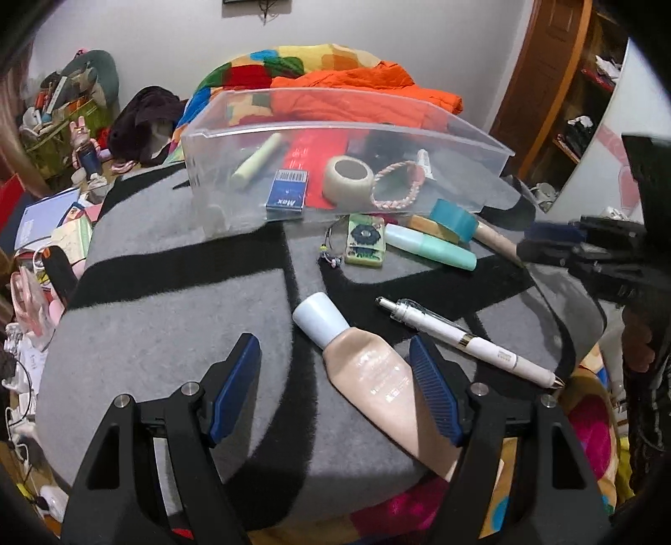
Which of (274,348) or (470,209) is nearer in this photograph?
(274,348)

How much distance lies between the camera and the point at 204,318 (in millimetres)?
131

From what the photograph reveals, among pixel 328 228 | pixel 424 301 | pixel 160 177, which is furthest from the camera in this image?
pixel 160 177

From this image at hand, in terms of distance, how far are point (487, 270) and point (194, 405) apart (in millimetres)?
206

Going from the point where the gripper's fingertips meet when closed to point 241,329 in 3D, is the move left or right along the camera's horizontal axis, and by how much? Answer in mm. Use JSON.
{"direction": "left", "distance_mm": 51}

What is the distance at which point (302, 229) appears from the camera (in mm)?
186

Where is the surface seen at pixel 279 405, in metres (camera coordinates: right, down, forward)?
(-0.027, 0.063, 0.107)

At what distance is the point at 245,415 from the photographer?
10.1cm

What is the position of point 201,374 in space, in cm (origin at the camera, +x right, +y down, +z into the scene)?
(-6.8, 5.3, 11.1)

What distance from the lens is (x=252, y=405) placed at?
105mm

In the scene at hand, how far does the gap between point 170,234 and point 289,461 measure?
17.0cm

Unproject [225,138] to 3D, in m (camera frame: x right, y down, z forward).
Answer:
(-0.061, -0.074, 0.120)

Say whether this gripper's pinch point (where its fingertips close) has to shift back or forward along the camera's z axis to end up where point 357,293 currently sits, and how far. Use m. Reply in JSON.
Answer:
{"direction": "forward", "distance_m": 0.024}

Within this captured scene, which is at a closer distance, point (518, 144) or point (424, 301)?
point (424, 301)

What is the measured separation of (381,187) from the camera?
0.589ft

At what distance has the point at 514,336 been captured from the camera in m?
0.14

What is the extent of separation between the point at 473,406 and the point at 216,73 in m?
0.96

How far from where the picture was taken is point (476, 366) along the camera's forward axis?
0.13 m

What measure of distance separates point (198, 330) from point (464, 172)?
0.22 m

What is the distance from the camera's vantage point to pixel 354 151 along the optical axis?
0.15m

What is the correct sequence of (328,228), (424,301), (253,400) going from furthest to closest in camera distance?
(328,228), (424,301), (253,400)

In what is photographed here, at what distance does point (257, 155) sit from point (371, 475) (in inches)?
7.02

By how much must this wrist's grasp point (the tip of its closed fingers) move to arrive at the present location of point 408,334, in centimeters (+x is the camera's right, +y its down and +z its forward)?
(4.1, 0.1, 0.8)

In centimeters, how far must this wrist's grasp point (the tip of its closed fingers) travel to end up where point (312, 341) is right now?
1.2

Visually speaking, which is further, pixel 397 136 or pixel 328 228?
pixel 328 228

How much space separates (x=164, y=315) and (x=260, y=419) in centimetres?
8.3

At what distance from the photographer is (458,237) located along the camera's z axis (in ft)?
0.57
